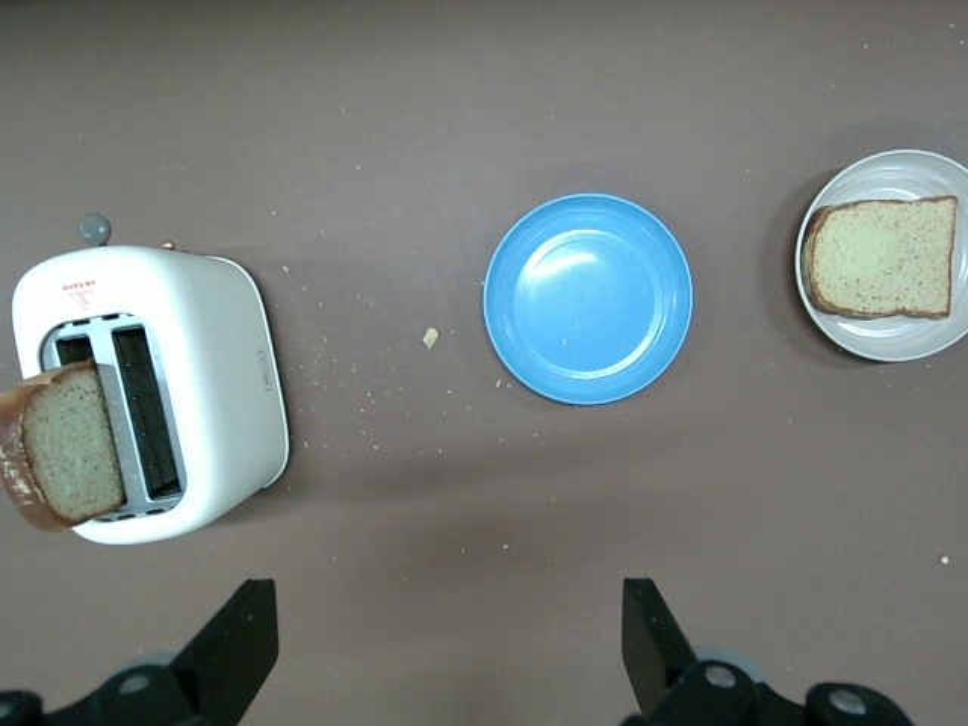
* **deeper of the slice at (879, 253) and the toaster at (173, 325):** the slice
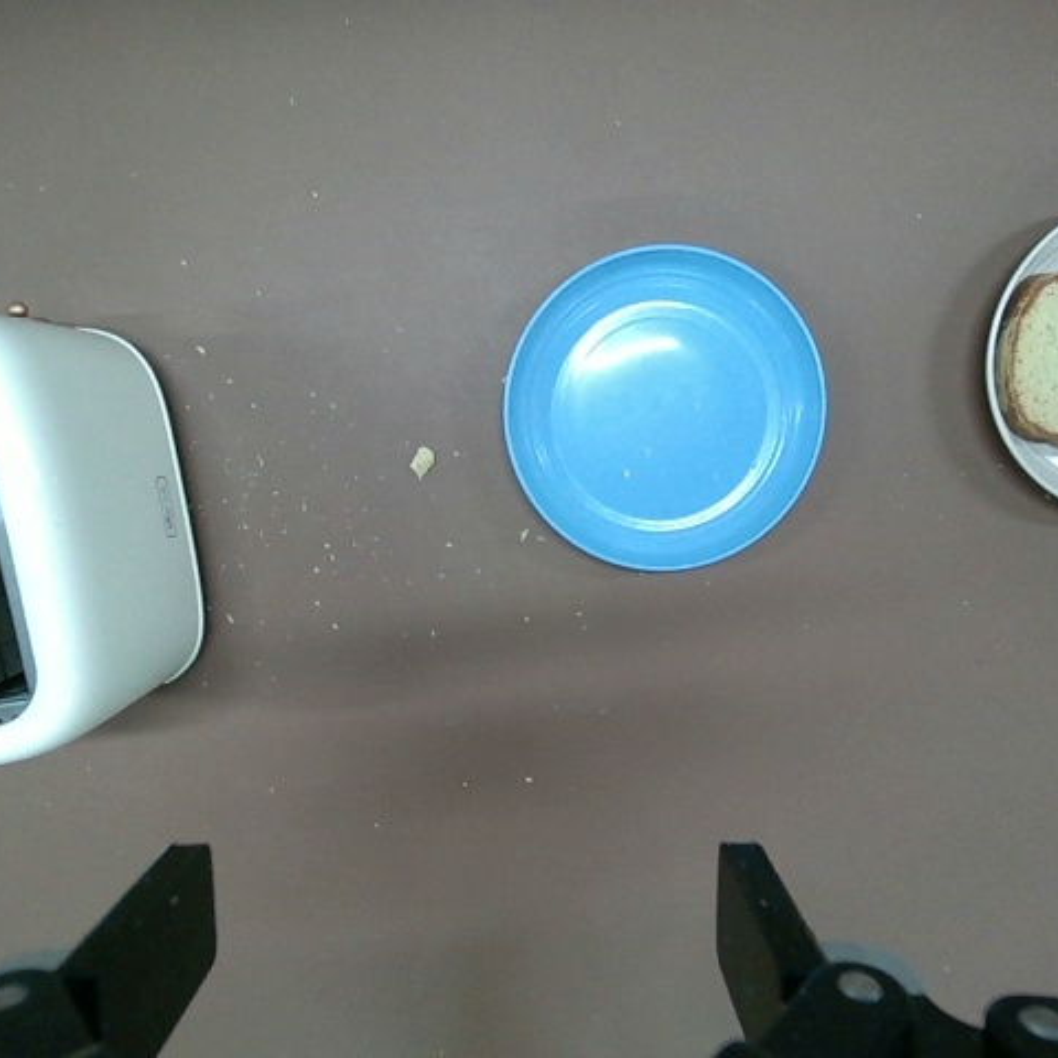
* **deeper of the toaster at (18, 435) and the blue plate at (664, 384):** the blue plate
